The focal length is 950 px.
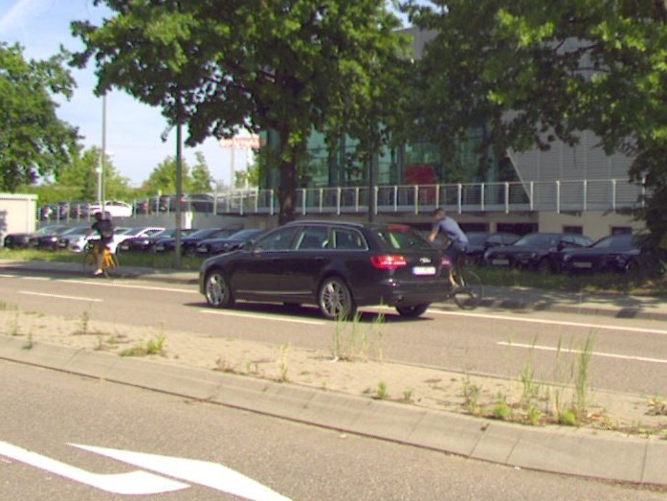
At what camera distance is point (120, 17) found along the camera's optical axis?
2656 cm

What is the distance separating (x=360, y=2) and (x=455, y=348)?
1352cm

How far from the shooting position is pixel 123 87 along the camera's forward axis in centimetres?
2446

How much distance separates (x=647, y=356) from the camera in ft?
33.3

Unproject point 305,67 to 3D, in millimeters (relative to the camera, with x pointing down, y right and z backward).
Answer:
(-4872, -707, -26122)

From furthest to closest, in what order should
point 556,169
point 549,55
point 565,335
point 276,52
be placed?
1. point 556,169
2. point 276,52
3. point 549,55
4. point 565,335

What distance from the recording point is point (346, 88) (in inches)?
980

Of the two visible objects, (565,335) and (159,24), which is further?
(159,24)

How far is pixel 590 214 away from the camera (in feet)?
136

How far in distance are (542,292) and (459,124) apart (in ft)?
12.5

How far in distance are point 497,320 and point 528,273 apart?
22.4 ft

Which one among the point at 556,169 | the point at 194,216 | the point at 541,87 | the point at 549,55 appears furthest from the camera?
the point at 194,216

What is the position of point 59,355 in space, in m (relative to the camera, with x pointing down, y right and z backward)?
(0.93, -2.48, -9.15)

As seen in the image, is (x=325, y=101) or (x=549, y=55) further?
(x=325, y=101)

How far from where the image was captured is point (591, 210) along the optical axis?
129ft

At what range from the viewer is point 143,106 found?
24.2 meters

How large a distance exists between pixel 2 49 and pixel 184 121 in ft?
54.7

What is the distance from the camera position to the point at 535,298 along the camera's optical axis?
61.4 feet

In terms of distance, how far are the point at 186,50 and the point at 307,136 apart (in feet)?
13.4

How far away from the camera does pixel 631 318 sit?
622 inches

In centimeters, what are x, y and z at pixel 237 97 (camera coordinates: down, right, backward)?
(-432, -271, -2776)

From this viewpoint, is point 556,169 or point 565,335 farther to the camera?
point 556,169

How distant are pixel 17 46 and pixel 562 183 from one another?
24287 mm
